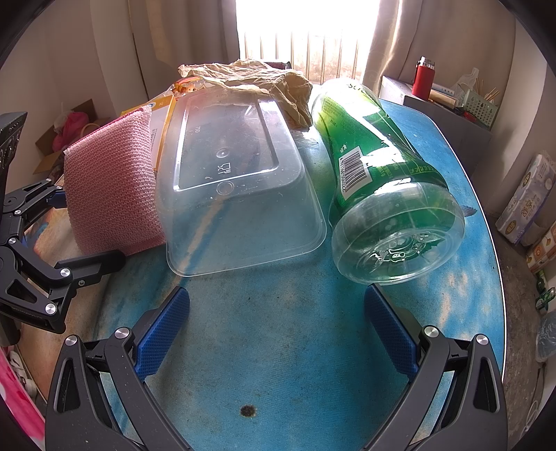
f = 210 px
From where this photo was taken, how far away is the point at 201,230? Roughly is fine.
around 11 cm
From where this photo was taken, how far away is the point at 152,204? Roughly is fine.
around 13 cm
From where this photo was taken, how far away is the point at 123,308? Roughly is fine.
around 11 cm
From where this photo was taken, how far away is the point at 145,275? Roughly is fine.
around 13 cm
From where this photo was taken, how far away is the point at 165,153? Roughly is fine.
around 12 cm
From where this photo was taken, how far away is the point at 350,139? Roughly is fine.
around 11 cm
